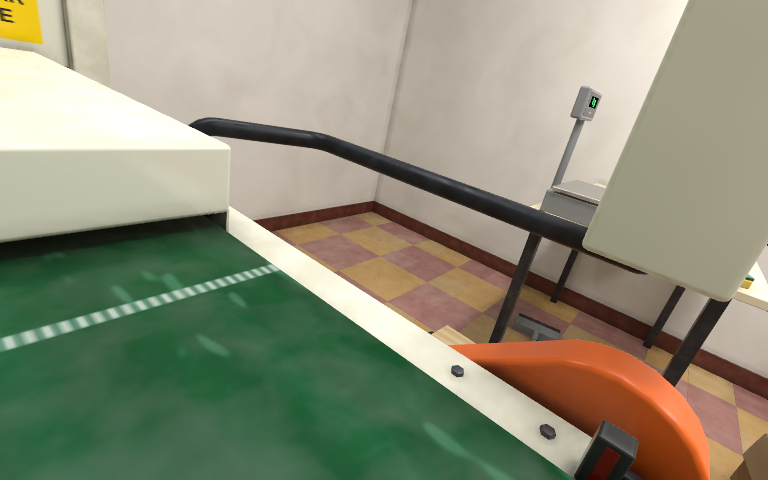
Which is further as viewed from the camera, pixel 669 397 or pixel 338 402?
pixel 669 397

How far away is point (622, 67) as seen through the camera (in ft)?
6.85

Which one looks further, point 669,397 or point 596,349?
point 596,349

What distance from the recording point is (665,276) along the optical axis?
0.28 m

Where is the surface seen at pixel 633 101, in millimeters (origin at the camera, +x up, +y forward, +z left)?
(765, 2086, -1379)

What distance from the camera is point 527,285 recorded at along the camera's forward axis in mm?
2649

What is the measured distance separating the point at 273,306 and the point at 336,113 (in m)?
2.53

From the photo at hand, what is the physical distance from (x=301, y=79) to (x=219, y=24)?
1.872ft

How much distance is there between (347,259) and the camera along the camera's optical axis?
2.48m

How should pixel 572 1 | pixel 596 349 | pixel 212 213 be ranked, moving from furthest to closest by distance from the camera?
pixel 572 1, pixel 212 213, pixel 596 349

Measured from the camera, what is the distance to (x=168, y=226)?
0.45m

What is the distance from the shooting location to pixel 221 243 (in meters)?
0.44

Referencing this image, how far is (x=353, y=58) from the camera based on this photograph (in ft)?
8.54

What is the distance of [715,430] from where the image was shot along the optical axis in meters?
1.66

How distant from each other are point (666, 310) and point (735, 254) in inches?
91.07

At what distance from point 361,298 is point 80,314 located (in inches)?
9.47

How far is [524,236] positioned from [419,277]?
2.645 ft

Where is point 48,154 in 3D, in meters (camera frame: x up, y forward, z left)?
(0.073, 0.320, 0.285)

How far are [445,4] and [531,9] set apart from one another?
0.63 metres

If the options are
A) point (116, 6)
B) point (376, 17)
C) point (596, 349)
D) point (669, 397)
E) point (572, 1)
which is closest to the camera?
point (669, 397)

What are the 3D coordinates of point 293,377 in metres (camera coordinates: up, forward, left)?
(-0.101, 0.276, 0.066)

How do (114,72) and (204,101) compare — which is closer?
(114,72)

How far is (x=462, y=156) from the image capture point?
2791 millimetres
